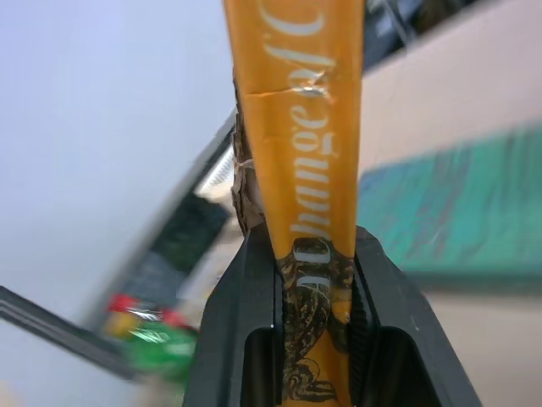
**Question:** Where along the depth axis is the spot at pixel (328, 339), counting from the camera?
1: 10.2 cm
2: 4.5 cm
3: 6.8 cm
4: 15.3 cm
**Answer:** 3

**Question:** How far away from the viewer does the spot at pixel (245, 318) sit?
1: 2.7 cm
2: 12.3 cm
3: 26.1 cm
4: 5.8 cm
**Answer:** 4

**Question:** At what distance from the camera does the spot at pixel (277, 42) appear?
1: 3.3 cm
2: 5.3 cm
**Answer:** 2

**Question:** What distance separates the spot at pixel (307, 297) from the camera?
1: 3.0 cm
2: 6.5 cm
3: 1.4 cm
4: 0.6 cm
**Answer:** 2

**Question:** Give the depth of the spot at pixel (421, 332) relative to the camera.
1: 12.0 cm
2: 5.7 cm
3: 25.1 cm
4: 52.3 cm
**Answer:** 2

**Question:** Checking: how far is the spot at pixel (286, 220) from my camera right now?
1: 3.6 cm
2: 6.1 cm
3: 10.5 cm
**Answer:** 2

